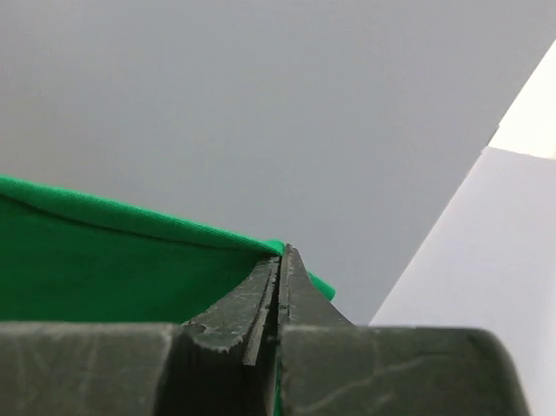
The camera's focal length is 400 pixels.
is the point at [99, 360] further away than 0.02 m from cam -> yes
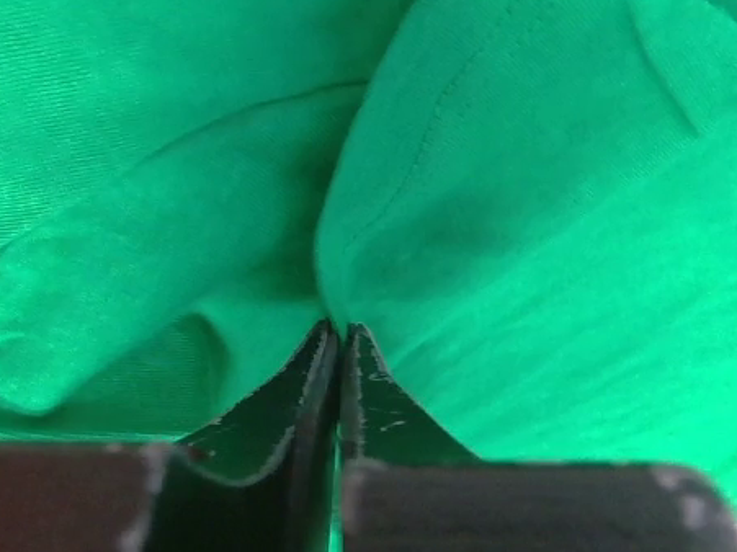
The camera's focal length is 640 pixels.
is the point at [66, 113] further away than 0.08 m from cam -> yes
